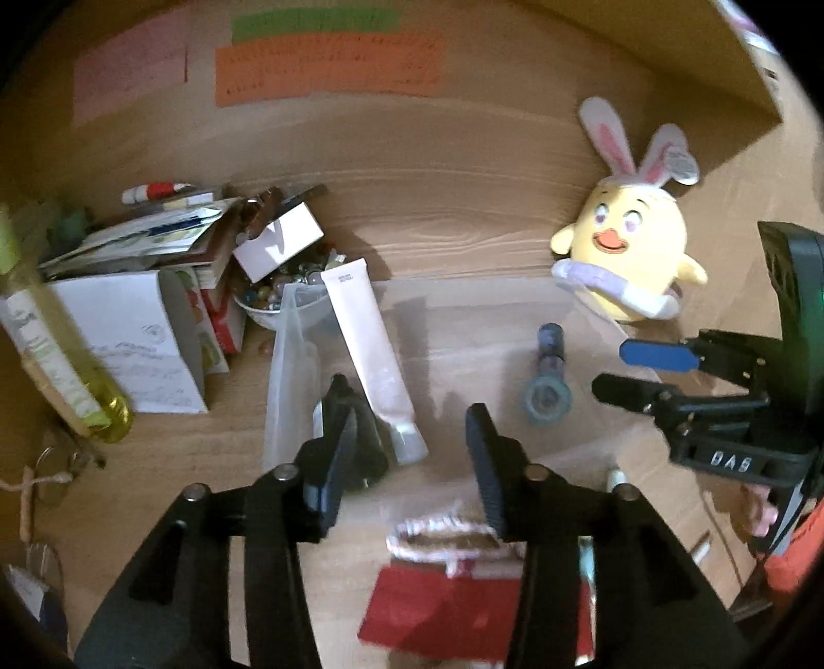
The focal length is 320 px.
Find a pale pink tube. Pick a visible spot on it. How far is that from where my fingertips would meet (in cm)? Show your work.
Where the fingertips would meet: pixel (411, 416), depth ≈ 13.1 cm
Pale pink tube: pixel (367, 355), depth ≈ 20.8 cm
Forward = object depth - fingertip depth = 20.8 - 13.1 = 7.7 cm
Right of the fingertips ≈ -2.9 cm
Down from the fingertips ≈ -2.0 cm
Total distance = √(forward² + right² + down²) = √(7.7² + (-2.9)² + (-2.0)²) = 8.5 cm
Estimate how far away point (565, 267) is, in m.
0.339
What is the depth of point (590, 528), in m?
0.060
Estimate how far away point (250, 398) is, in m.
0.235
